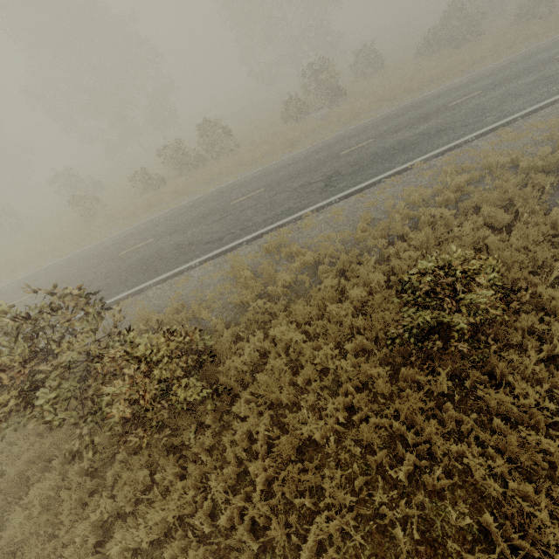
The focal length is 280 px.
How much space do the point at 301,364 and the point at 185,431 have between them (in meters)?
2.70

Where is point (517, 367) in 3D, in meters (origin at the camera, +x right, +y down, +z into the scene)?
(4.08, 1.51, 4.79)

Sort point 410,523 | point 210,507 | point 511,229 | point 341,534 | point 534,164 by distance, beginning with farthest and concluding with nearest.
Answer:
1. point 534,164
2. point 511,229
3. point 210,507
4. point 341,534
5. point 410,523

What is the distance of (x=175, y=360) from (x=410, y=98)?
20551 mm

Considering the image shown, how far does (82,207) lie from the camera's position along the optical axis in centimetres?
1998

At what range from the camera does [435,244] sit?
728cm

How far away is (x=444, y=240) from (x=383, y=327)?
11.6 ft

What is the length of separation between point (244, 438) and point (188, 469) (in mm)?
1090

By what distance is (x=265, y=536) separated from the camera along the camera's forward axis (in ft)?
13.8

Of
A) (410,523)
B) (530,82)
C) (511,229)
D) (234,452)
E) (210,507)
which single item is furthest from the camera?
(530,82)

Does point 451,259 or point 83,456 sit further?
point 83,456

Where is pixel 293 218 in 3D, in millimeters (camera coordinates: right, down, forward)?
(515, -2311, 10641)

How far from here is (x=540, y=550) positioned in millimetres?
3211

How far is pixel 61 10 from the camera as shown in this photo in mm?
25000

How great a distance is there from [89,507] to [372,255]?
831 cm

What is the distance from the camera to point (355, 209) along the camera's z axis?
994 cm

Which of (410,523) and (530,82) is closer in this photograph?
(410,523)

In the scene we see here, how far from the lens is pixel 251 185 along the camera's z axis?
14.4 meters

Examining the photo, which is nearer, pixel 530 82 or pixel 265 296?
pixel 265 296

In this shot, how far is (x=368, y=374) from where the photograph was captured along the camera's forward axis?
5.37m

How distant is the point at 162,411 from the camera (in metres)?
5.13

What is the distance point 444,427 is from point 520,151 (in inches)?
350

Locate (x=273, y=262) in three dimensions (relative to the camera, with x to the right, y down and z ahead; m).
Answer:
(-0.19, -0.56, 9.15)
